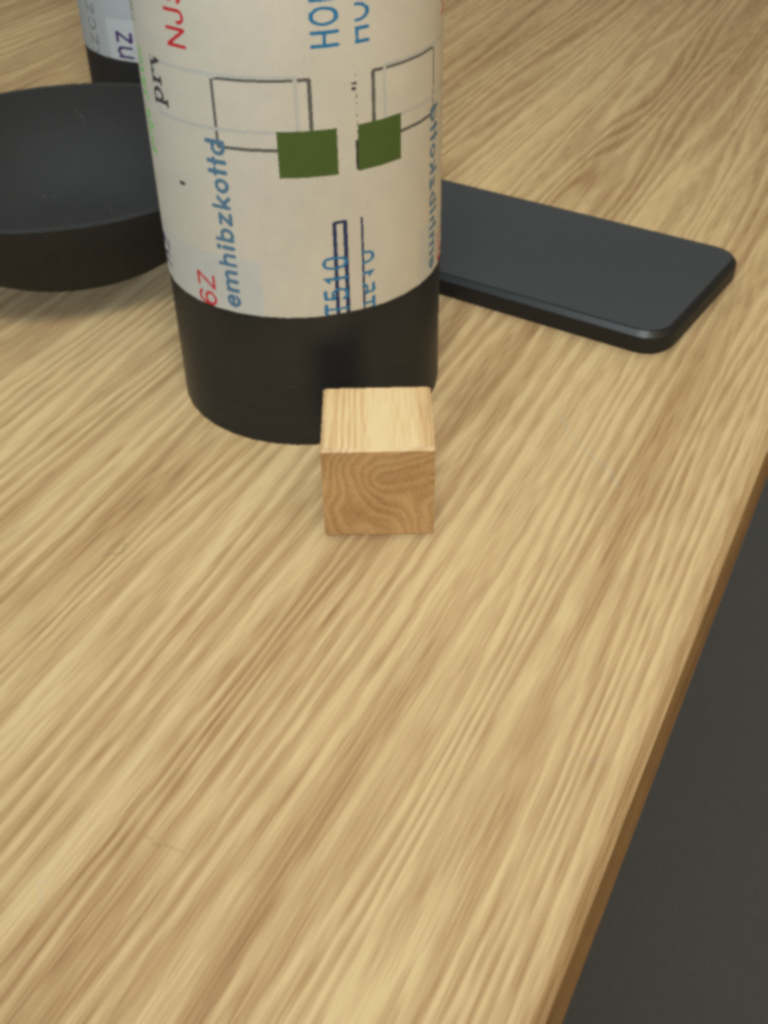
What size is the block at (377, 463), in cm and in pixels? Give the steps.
Real size ~ 3.7 cm
Opposite edges: (376, 388), (379, 533)
Size in pixels = sqrt((379 - 376)**2 + (533 - 388)**2) = 145 px
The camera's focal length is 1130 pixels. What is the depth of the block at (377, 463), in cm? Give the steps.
Distance = focal length * real size / size in pixels = 1130 * 3.7 / 145 = 28.8 cm
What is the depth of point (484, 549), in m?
0.279
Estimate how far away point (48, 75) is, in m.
0.564
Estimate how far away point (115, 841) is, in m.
0.215
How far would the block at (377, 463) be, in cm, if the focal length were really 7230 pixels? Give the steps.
Distance = focal length * real size / size in pixels = 7230 * 3.7 / 145 = 184.5 cm
